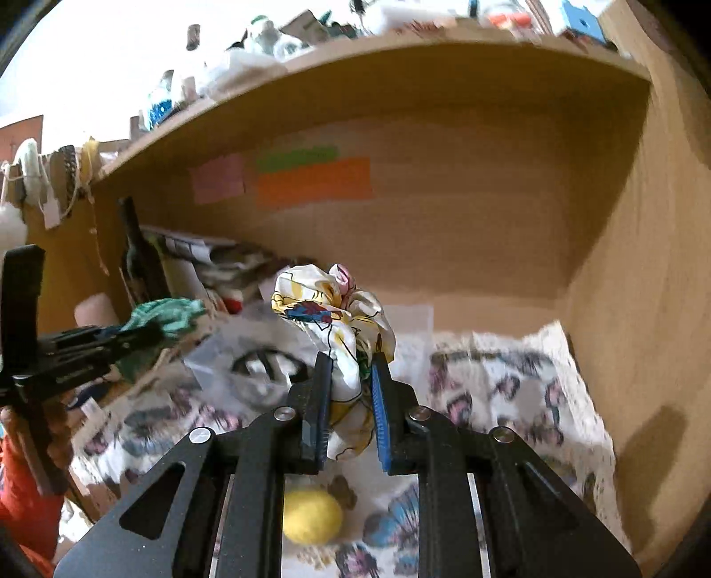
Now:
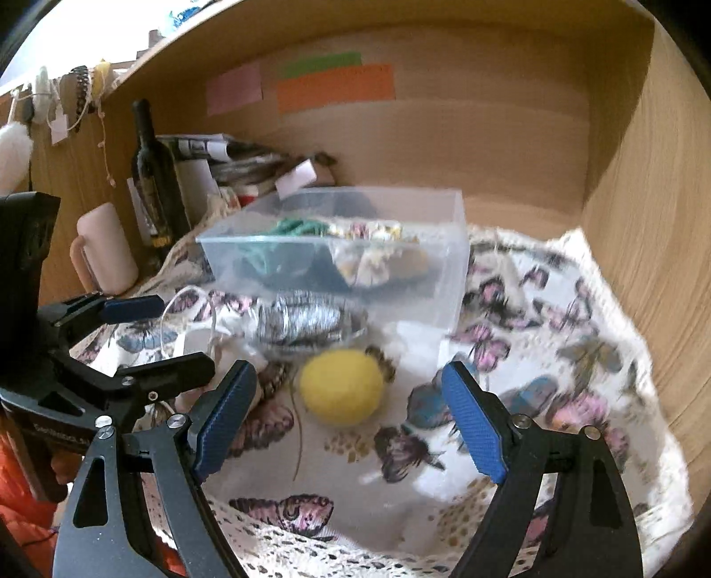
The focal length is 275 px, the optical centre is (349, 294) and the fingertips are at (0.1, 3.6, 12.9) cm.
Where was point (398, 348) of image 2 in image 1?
[362, 478]
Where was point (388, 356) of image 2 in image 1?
[351, 485]
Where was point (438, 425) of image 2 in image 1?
[387, 544]
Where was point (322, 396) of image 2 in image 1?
[291, 529]
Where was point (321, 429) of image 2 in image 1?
[295, 544]
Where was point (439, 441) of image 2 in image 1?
[386, 558]
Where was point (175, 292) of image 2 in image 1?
[170, 397]
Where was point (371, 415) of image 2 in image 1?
[331, 539]
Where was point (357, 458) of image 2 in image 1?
[321, 566]
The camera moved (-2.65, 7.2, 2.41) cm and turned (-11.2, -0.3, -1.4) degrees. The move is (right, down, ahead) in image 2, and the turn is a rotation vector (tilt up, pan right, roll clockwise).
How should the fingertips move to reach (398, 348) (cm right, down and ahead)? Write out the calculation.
Match in image 1: (362, 478)
Lens distortion: too large to triangulate
Depth ≈ 18.9 cm
Right of the camera ≈ 3.5 cm
Down from the camera ≈ 3.8 cm
From the fingertips = (right, down, depth) − fingertips = (3.5, 3.8, 18.9) − (0.1, 3.6, 12.9) = (3.4, 0.2, 6.0) cm
If I closed now, would that point be between the fingertips? no
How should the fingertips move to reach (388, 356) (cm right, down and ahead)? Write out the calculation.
Match in image 1: (351, 485)
Lens distortion: too large to triangulate
Depth ≈ 18.5 cm
Right of the camera = (x − centre x) × depth ÷ focal length = (388 − 349) × 18.5 ÷ 275 = 2.6 cm
Down from the camera = (y − centre y) × depth ÷ focal length = (356 − 294) × 18.5 ÷ 275 = 4.2 cm
From the fingertips = (right, down, depth) − fingertips = (2.6, 4.2, 18.5) − (0.1, 3.6, 12.9) = (2.5, 0.6, 5.6) cm
If I closed now, would that point be between the fingertips? no
